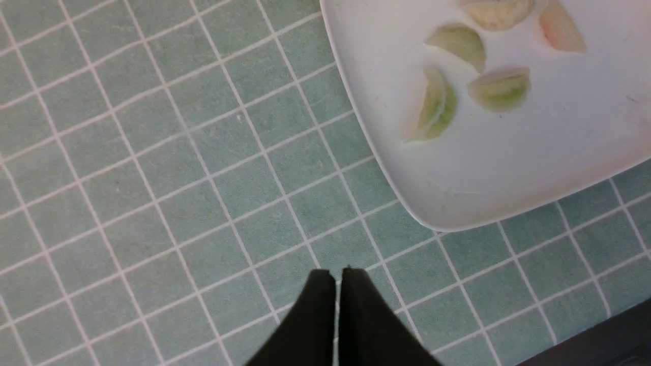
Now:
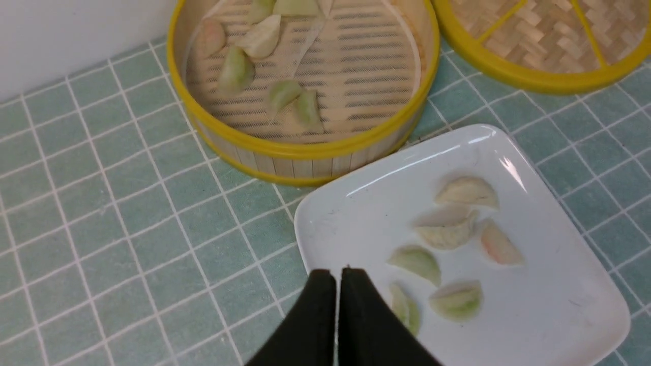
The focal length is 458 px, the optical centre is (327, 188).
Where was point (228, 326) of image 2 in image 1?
[243, 104]
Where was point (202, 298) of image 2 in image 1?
[213, 71]
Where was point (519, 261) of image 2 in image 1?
[580, 48]
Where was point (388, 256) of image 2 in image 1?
[428, 35]
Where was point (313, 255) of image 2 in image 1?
[340, 29]
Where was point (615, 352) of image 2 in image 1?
out of view
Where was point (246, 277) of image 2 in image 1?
[263, 51]
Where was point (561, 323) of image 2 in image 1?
[612, 119]
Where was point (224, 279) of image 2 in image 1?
[237, 52]
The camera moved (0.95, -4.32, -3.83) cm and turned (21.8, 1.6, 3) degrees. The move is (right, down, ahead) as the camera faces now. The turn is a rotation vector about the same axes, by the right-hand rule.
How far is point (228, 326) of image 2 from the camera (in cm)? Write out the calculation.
Same point in image 1: (243, 104)
Lens distortion: small
Corrected for the turn = (243, 104) rotated by (-21.8, -1.6, -3) degrees = (229, 285)
Parallax in y = 285 - 326 = -41 px
Pixels from centre = 285 - 188 = 97 px
Depth = (focal length × move down - pixels from centre × move ahead) / parallax = (458 × (-4.32) - 97 × (-3.83)) / (-41) = (-1978.56 - (-371.51)) / (-41) = -1607.05 / (-41) = 39.2 cm
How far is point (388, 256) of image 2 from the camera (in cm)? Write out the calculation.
Same point in image 1: (428, 35)
Lens distortion: small
Corrected for the turn = (428, 35) rotated by (-21.8, -1.6, -3) degrees = (406, 210)
Parallax in y = 210 - 256 = -46 px
Pixels from centre = 210 - 188 = 22 px
Depth = (focal length × move down - pixels from centre × move ahead) / parallax = (458 × (-4.32) - 22 × (-3.83)) / (-46) = (-1978.56 - (-84.26)) / (-46) = -1894.3 / (-46) = 41.2 cm
